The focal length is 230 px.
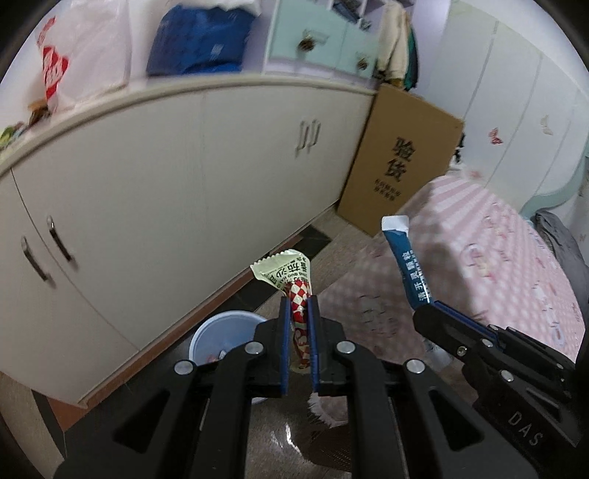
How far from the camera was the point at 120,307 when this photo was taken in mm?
430

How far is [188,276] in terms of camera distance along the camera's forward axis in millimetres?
618

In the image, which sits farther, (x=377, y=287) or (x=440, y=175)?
(x=440, y=175)

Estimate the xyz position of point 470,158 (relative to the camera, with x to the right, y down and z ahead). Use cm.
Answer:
(128.2, -64.5, 120.6)

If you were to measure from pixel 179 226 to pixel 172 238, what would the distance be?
0.110 feet

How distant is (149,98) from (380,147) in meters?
1.029

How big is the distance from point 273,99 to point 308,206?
1.994 feet

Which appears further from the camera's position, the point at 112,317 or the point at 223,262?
the point at 223,262

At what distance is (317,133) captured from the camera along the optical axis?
2.403 ft

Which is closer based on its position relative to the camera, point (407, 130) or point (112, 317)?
point (112, 317)

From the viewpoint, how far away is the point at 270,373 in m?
0.070

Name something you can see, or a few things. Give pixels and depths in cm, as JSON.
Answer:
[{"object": "bin", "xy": [225, 337], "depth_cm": 63.0}, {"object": "red-checked wrapper", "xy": [295, 291], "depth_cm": 12.7}, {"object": "pink checked table", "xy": [490, 254], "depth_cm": 20.8}, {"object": "cabinets", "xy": [177, 192], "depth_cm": 42.7}, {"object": "blue sachet", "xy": [407, 264], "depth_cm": 13.0}]

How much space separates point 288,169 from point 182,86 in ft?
1.565

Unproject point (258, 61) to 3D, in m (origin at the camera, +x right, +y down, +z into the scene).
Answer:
(-0.110, -0.534, 0.490)

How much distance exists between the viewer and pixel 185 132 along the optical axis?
0.355 metres

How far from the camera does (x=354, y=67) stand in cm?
76.6

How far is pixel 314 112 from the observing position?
0.639 metres

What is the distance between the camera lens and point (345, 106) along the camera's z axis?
0.757 metres
